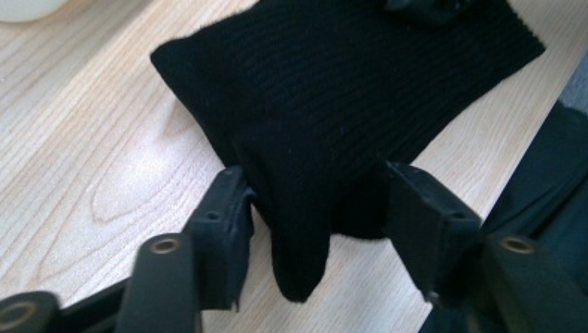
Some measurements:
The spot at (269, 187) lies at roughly 91 millimetres from the camera.
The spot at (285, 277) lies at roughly 96 millimetres from the camera.
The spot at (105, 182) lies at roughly 126 millimetres from the camera.
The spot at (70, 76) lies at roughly 132 millimetres from the camera.
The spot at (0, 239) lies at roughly 117 millimetres from the camera.
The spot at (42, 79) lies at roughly 130 millimetres from the camera.
